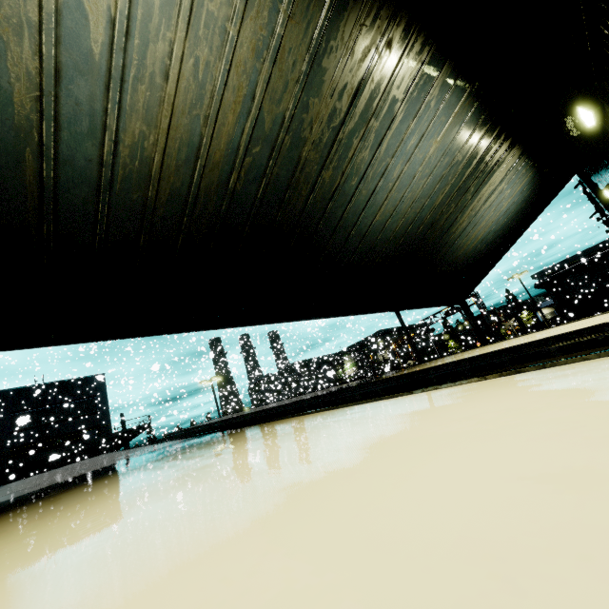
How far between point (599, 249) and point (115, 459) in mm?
62031

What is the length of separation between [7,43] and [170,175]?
5.06ft

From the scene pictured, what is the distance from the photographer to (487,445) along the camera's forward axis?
2.44ft

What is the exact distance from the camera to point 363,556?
1.49 ft

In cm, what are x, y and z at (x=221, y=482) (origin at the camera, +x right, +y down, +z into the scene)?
(-33, 70, 119)

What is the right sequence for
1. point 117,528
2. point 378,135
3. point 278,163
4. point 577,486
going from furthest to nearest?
point 378,135, point 278,163, point 117,528, point 577,486

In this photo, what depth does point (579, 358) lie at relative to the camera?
1451mm

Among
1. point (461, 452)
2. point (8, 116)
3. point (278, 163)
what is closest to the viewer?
point (461, 452)

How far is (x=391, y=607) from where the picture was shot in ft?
1.13

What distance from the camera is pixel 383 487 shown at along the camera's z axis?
2.24 ft

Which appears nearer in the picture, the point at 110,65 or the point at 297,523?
the point at 297,523

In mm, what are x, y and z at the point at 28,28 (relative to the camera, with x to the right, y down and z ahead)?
(-2158, -2158, 2377)

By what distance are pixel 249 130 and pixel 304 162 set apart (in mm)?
1013

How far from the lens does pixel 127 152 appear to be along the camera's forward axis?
327 centimetres

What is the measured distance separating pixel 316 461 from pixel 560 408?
29.9 inches

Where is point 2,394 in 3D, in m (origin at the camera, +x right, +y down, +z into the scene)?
(-29.19, 8.69, 29.42)

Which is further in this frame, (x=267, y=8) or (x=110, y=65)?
(x=267, y=8)

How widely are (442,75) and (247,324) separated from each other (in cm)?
553

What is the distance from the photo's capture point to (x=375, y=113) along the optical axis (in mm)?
4664

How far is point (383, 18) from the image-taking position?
3803 millimetres

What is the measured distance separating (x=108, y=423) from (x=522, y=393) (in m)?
41.1

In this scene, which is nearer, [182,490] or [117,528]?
[117,528]

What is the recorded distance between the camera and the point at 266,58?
3395 mm
